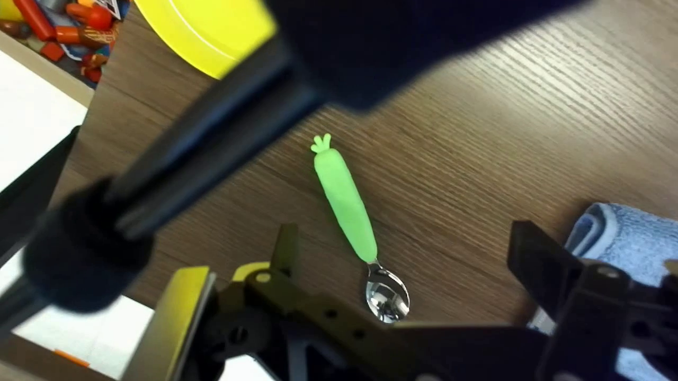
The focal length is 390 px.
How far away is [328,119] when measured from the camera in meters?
0.268

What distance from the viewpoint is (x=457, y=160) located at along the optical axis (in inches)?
10.82

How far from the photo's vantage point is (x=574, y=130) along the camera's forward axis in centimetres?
26.8

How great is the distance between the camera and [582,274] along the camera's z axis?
11.0 cm

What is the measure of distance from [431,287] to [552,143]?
13.6 cm

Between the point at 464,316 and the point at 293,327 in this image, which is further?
the point at 464,316

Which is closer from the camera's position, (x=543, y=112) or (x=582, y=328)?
(x=582, y=328)

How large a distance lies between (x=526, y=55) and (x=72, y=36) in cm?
97.8

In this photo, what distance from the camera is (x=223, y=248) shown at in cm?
29.6

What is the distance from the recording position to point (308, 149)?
27.4cm

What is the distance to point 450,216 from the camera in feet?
0.936

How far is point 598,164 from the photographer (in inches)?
10.78

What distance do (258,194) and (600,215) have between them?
23.5 cm

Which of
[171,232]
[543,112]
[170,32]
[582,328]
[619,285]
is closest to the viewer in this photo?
[582,328]

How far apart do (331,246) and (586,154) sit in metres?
0.192

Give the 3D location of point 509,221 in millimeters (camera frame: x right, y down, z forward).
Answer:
(123, 22, 286)

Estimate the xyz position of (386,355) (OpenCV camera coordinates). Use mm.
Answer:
(9, 32, 77)

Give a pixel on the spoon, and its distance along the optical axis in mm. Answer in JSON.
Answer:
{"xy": [347, 203], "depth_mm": 262}
